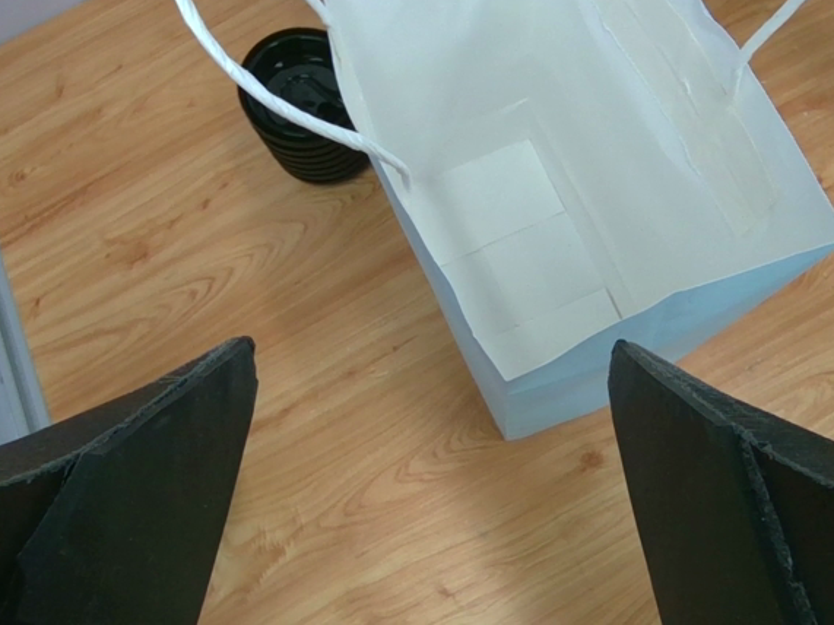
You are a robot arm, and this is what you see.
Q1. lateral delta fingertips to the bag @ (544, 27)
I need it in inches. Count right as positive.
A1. +2.4

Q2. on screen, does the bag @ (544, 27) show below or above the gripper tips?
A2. above

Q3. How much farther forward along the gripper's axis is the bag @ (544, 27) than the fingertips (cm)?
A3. 26.0

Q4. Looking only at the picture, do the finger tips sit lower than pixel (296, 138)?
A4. yes

